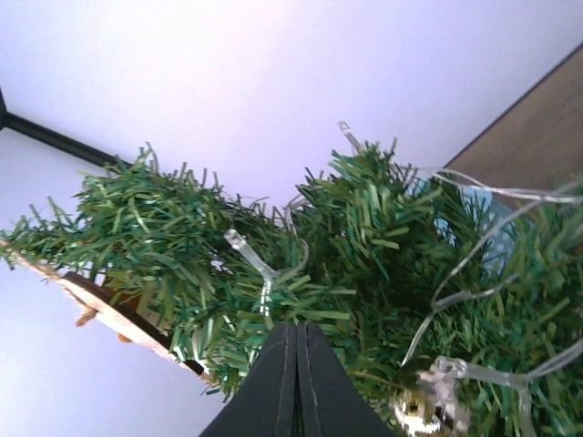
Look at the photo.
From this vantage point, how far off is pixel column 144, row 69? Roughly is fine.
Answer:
0.70 m
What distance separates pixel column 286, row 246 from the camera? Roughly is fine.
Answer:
0.17 m
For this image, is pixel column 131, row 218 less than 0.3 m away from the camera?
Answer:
yes
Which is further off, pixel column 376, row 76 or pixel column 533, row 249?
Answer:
pixel column 376, row 76
